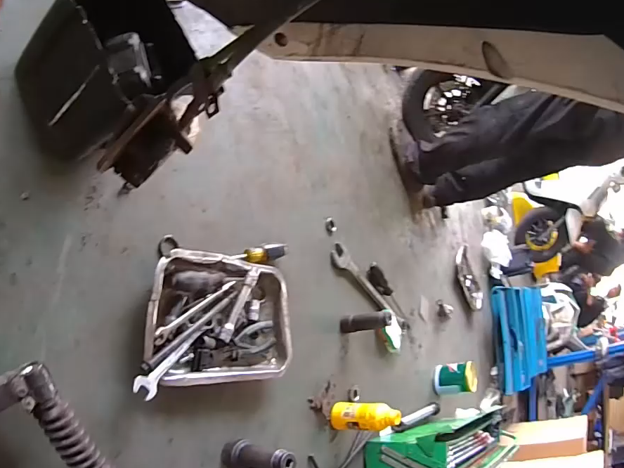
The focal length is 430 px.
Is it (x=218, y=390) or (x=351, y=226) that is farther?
(x=351, y=226)

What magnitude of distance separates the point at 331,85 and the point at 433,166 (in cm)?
45.2

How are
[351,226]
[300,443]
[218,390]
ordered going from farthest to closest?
1. [351,226]
2. [300,443]
3. [218,390]

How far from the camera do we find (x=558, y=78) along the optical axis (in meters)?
0.264

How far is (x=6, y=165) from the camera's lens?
459mm

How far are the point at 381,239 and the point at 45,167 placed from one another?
0.961 metres

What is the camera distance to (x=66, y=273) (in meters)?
0.516

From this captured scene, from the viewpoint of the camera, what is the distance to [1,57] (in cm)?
45.6

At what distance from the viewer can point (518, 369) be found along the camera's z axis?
6.321 feet

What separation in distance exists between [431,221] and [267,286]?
1.034m

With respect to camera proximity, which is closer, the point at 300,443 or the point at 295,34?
the point at 295,34

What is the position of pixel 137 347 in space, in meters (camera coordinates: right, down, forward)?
(-0.250, 0.171, 0.581)

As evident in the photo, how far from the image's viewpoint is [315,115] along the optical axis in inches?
44.00

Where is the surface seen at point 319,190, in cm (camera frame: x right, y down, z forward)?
(1.8, -10.6, 105.2)

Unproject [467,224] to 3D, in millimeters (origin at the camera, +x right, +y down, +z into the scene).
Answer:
(791, -33, 2094)

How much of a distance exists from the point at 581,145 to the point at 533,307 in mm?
1400

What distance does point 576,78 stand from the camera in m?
0.250

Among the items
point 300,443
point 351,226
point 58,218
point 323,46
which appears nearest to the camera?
point 323,46

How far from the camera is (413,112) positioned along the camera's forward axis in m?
1.535

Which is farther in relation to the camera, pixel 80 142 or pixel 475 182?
pixel 475 182

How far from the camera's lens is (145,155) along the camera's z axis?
38.4 centimetres

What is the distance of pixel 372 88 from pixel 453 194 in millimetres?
503

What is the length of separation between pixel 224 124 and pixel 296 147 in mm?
235
